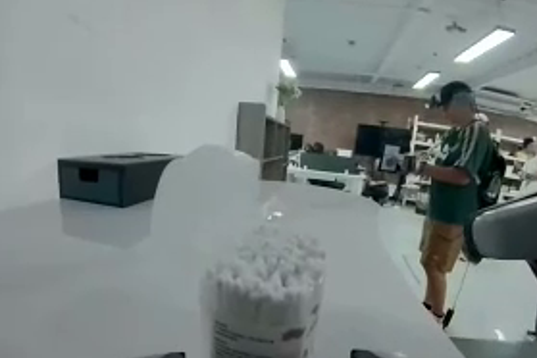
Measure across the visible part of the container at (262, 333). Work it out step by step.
Real span ≈ 3.6 cm
Opposite edges: (208, 318), (313, 327)
Span in the image = √((313 − 208)² + (327 − 318)²) = 105 px
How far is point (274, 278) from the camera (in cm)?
9.6
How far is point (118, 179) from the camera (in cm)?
41.0
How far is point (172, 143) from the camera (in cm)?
79.7
